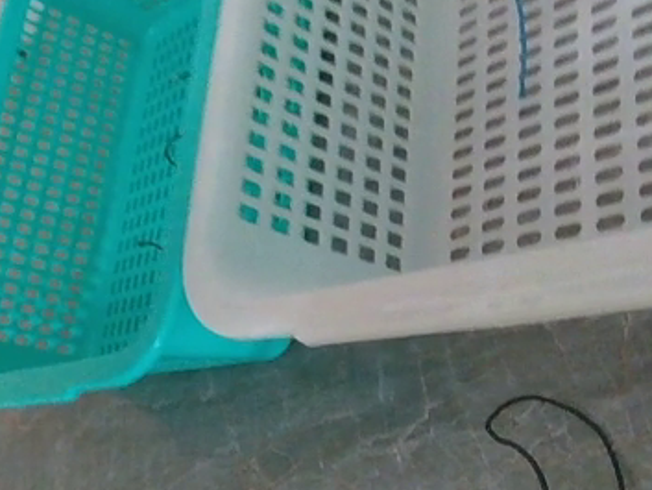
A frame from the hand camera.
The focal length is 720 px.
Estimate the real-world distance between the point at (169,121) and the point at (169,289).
about 27.3 cm
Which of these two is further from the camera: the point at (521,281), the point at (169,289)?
the point at (169,289)
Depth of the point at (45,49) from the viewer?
about 51.8 cm
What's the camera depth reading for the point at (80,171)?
about 51.1 cm
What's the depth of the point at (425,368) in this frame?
about 30.3 cm
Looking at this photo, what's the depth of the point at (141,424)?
about 41.9 cm
